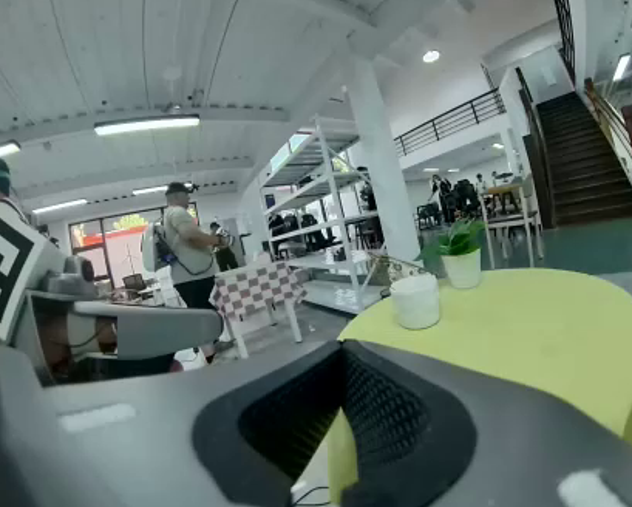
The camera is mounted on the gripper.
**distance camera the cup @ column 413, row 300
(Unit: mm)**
420 mm

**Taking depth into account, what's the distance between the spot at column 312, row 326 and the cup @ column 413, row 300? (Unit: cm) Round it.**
203 cm

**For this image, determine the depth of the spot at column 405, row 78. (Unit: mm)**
5605 mm

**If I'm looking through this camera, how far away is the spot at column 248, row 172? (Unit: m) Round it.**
5.02 m

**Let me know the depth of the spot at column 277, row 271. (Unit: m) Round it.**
1.94 m

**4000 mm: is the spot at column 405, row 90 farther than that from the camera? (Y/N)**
Y

